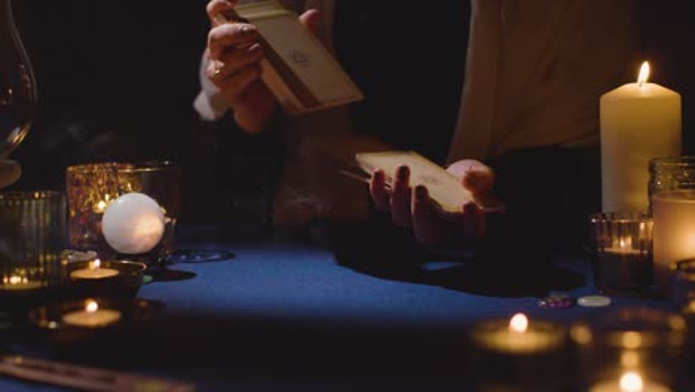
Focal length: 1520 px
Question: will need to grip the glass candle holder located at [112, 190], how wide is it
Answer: 0.10 metres.

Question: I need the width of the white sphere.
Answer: 0.05 metres.

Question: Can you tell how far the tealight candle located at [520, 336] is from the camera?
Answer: 0.94 metres.

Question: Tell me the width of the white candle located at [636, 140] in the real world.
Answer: 0.07 metres.

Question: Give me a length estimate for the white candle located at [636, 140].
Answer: 0.13 metres.

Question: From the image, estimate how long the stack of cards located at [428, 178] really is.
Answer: 0.14 metres.

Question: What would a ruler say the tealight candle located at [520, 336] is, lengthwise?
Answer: 0.05 metres.

